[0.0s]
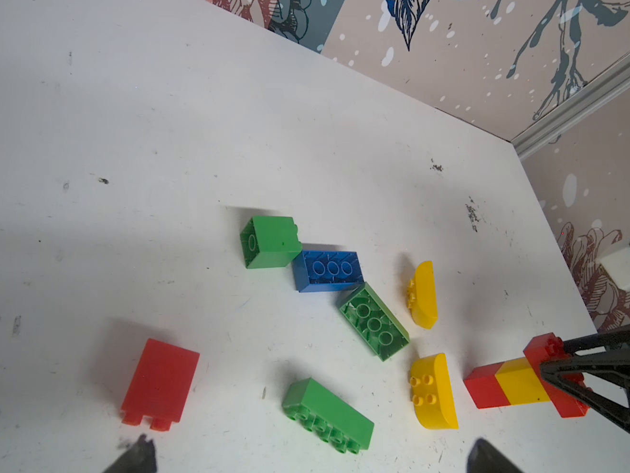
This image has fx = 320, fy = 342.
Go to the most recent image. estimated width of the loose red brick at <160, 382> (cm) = 3.1
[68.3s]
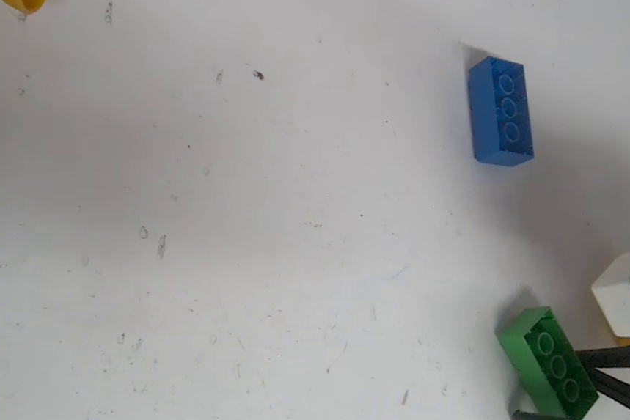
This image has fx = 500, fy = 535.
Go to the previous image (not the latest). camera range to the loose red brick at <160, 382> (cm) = 18.5
